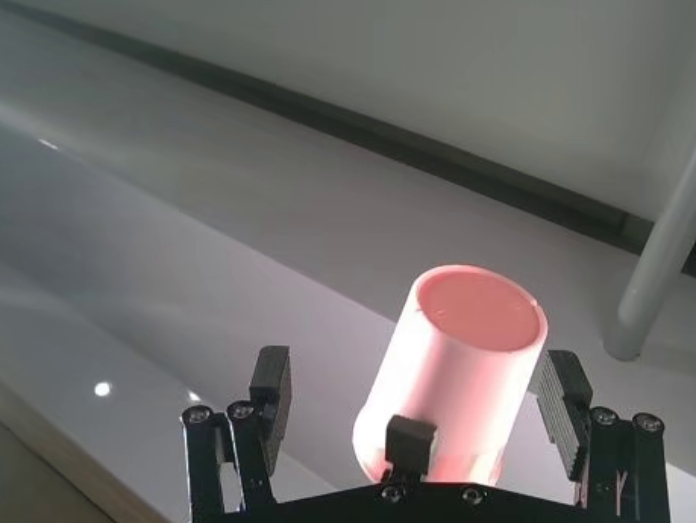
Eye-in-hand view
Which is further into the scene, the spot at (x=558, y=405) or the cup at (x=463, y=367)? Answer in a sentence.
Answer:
Of the spot at (x=558, y=405) and the cup at (x=463, y=367), the more distant from the viewpoint is the cup at (x=463, y=367).
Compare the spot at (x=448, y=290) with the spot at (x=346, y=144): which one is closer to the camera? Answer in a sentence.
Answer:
Between the spot at (x=448, y=290) and the spot at (x=346, y=144), the one closer to the camera is the spot at (x=448, y=290).
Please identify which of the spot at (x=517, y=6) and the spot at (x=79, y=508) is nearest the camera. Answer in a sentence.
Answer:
Looking at the spot at (x=517, y=6) and the spot at (x=79, y=508), what sits nearer the lens is the spot at (x=517, y=6).
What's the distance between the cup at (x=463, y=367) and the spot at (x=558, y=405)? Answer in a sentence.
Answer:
The vector from the cup at (x=463, y=367) to the spot at (x=558, y=405) has a length of 5.0 cm.
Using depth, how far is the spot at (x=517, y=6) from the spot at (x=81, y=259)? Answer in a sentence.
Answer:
The 3D distance between the spot at (x=517, y=6) and the spot at (x=81, y=259) comes to 100.2 cm.
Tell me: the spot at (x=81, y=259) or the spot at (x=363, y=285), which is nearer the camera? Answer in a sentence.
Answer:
Depth-wise, of the spot at (x=81, y=259) and the spot at (x=363, y=285), the nearer is the spot at (x=363, y=285).
